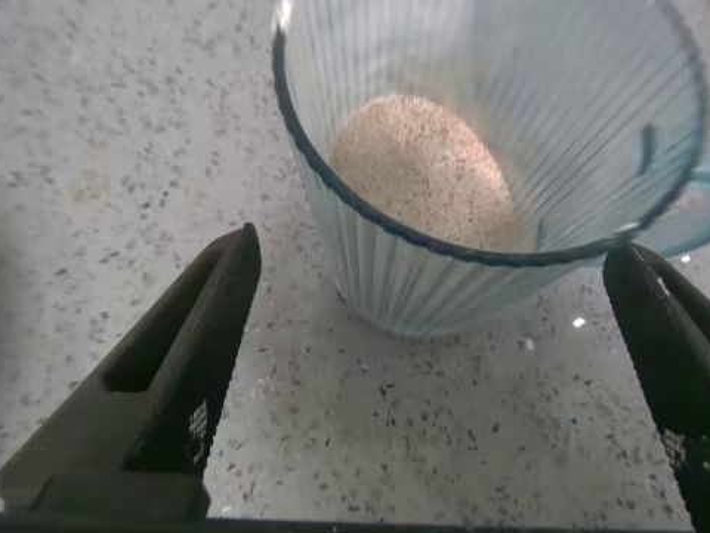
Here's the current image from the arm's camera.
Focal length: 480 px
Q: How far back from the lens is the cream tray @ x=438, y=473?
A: not found
Q: Point to the ribbed pale-blue cup, then give the depth in cm.
A: x=491, y=156, 19.9cm
Q: What is the depth value of pixel x=262, y=381?
A: about 17.4cm
